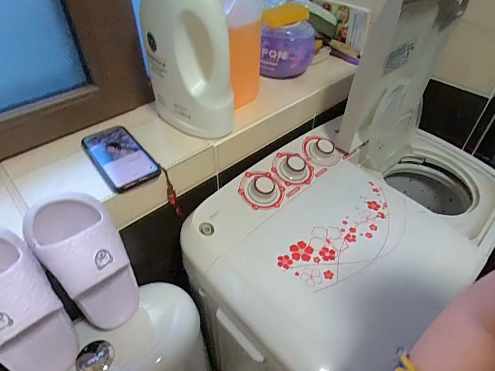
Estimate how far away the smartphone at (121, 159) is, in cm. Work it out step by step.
Edge pixels: (103, 130), (140, 184)
Physical span across the view ≈ 11.1 cm
Span in the image = sqrt((140 - 103)^2 + (184 - 130)^2) = 65 px
Focal length ≈ 340 px
Distance = focal length * physical span / span in the image = 340 * 11.1 / 65 = 58.1 cm
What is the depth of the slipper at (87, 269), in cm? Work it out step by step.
Edge pixels: (45, 199), (130, 318)
Physical span across the view ≈ 21.2 cm
Span in the image = sqrt((130 - 45)^2 + (318 - 199)^2) = 146 px
Distance = focal length * physical span / span in the image = 340 * 21.2 / 146 = 49.4 cm
